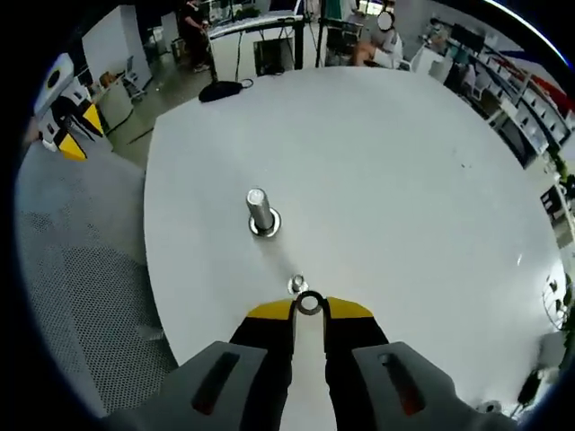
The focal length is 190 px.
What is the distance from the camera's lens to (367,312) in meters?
0.085

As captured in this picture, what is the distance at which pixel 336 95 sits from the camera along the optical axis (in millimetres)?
381

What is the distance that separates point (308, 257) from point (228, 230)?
0.102 m

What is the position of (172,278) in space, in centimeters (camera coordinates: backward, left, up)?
(-18.9, 16.3, -7.9)

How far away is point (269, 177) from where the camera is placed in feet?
0.853

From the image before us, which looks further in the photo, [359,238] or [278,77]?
[278,77]

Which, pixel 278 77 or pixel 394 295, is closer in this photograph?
pixel 394 295

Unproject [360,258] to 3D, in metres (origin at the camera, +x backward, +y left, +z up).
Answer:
(-0.211, -0.068, -0.049)

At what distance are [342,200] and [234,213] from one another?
0.460ft

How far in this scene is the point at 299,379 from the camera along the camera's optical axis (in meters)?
0.146

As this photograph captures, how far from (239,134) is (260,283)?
254mm

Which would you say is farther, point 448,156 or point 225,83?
point 225,83

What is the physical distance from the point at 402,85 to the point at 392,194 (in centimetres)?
51.5

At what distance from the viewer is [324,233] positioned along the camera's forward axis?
0.734 ft

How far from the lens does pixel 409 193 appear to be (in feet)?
0.839

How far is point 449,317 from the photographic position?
17.0 centimetres

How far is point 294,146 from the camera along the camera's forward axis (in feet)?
0.948

